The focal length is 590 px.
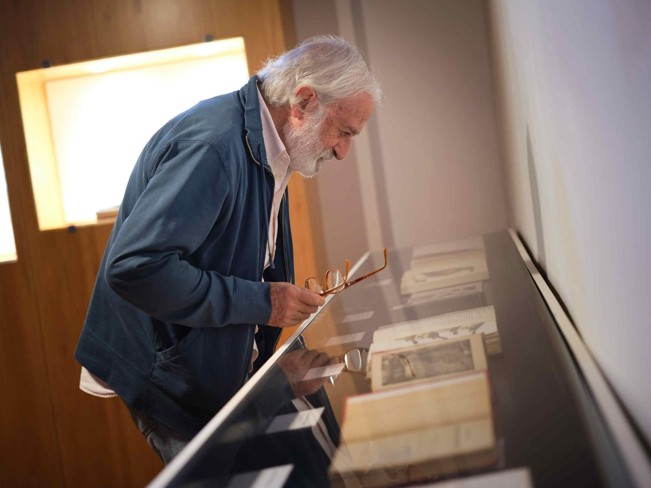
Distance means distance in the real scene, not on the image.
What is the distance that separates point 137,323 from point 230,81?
1.69m

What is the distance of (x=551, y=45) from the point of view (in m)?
0.88

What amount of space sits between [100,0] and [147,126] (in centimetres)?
57

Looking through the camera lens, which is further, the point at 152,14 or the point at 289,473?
the point at 152,14

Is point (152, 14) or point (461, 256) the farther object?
point (152, 14)

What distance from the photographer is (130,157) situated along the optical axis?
2810mm

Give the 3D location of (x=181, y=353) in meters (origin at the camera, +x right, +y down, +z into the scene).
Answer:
(-0.32, 0.24, 1.29)

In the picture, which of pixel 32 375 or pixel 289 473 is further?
pixel 32 375

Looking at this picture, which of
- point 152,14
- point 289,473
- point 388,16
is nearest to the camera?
point 289,473

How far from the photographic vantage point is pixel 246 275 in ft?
4.37

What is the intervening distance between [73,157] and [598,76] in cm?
266

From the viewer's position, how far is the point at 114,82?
109 inches

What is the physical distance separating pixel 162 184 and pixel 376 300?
68 cm

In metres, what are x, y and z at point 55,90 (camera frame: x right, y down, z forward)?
(-1.27, -0.72, 2.75)

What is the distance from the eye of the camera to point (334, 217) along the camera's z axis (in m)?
3.13

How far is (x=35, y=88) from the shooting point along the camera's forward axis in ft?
8.81

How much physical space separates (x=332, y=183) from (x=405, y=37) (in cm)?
83

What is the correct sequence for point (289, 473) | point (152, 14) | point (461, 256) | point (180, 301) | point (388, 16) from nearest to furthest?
point (289, 473)
point (180, 301)
point (461, 256)
point (152, 14)
point (388, 16)

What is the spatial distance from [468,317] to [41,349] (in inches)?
88.8

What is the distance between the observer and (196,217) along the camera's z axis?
1.13 metres

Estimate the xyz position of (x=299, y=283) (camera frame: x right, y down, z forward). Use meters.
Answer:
(-0.12, 0.18, 2.65)

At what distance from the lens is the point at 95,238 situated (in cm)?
263

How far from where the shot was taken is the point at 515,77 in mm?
1649
